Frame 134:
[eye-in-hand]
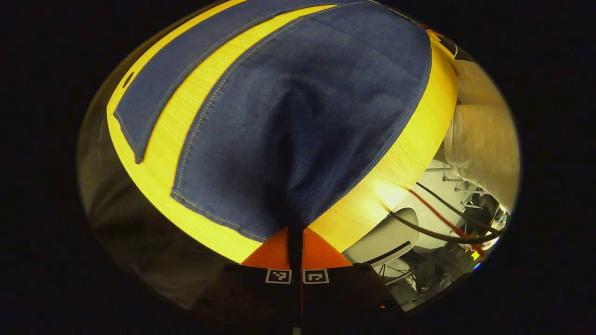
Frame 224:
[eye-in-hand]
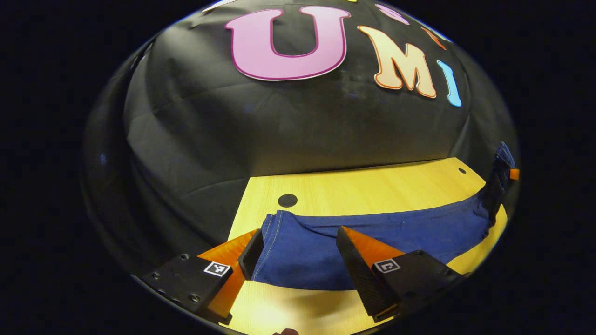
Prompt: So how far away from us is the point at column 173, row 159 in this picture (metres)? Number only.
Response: 0.351

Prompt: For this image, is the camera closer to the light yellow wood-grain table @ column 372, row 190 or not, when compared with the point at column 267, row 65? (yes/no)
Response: No

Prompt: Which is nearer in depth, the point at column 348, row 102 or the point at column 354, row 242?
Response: point at column 354, row 242

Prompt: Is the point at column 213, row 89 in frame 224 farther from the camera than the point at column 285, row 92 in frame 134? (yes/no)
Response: Yes

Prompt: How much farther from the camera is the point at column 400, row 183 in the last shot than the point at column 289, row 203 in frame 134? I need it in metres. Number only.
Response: 0.284

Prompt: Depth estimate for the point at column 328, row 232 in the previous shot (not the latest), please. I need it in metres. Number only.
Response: 0.144

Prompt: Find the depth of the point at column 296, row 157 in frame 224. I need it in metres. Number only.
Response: 0.443

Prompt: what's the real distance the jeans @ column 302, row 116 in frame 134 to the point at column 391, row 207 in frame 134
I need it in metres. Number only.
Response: 0.141

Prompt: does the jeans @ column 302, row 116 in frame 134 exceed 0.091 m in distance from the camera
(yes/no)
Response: Yes

